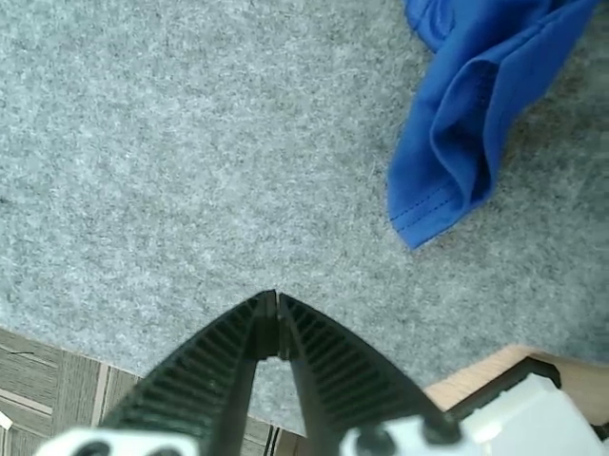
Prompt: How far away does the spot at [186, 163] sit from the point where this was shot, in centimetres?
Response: 21.0 cm.

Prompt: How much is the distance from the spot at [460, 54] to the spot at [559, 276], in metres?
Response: Just about 0.109 m.

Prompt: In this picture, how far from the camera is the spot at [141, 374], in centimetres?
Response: 24.7 cm or so.

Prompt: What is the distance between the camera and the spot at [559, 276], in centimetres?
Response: It's about 19.1 cm away.

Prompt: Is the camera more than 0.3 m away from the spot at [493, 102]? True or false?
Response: false

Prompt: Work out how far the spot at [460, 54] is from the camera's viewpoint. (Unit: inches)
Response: Its depth is about 5.9 in.

